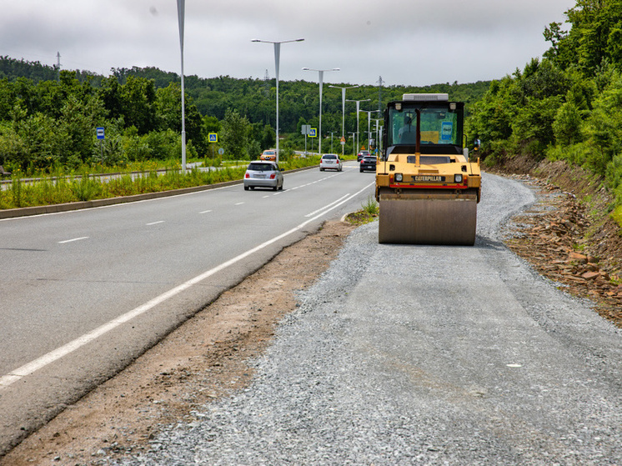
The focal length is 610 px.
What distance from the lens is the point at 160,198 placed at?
24.9 metres

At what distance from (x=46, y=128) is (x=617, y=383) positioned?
135ft

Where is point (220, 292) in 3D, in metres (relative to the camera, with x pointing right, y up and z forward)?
(-1.17, -0.77, 7.92)

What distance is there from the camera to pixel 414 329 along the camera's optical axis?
19.6ft

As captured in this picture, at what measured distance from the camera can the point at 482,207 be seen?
67.5ft

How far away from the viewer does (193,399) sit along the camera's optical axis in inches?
164

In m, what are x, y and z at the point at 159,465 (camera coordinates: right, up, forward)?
(-0.80, -1.23, 3.22)

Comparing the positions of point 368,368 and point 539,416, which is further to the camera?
point 368,368

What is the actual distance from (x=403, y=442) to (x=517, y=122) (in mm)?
47713

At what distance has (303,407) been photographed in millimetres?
4020

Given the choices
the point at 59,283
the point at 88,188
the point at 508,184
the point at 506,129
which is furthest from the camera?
the point at 506,129

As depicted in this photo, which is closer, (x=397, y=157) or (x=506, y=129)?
(x=397, y=157)

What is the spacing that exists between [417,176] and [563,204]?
12684mm

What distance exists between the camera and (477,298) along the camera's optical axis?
24.3 ft

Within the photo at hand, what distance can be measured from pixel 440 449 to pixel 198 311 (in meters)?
4.04

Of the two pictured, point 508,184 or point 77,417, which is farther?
point 508,184

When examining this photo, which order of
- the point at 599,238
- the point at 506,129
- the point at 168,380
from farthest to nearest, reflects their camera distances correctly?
1. the point at 506,129
2. the point at 599,238
3. the point at 168,380

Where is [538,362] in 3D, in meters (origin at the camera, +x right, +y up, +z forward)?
(1.87, -1.06, 5.02)

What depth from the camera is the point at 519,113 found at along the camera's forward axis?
48594mm

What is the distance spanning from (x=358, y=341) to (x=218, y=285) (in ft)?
10.7

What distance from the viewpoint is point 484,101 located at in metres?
70.1

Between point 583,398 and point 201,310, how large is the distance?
417cm

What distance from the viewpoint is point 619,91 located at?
71.7 feet
